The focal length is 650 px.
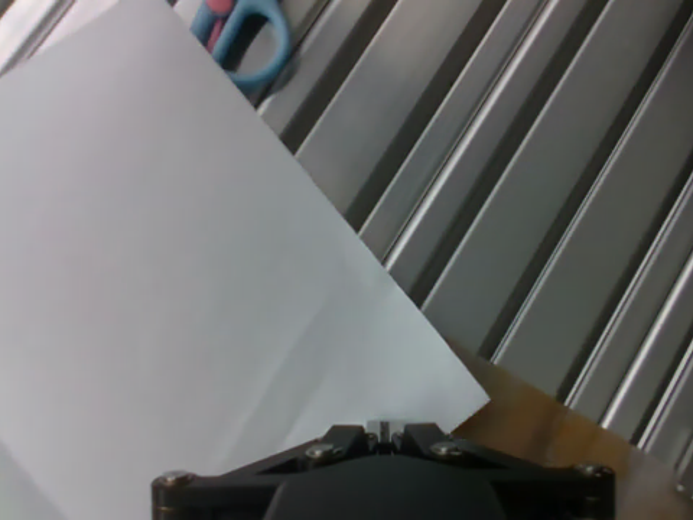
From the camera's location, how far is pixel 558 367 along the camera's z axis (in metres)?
0.28

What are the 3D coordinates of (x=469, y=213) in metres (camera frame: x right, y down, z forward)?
(0.053, -0.020, 0.275)

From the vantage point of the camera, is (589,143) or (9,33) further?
(589,143)

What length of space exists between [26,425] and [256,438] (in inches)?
3.19

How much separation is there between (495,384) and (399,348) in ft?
0.15

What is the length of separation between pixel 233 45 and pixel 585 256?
0.17 meters

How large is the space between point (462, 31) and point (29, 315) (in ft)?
0.68

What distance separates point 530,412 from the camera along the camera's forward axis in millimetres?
273

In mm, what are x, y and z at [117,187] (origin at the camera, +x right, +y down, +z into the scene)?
(-87, -28, 256)

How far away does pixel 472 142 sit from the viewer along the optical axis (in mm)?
278

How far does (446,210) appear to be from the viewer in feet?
0.90

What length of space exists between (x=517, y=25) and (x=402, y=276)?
0.406ft

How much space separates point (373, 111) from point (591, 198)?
0.10m

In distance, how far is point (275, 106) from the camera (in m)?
0.27

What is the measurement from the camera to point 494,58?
28.2 centimetres

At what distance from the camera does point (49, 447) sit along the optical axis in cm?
24.7

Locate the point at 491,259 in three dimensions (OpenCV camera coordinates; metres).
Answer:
(0.062, 0.000, 0.276)

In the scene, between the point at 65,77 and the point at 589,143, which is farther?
the point at 589,143

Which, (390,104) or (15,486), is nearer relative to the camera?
(15,486)

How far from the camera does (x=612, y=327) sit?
0.919 feet

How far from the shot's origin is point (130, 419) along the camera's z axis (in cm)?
25.1
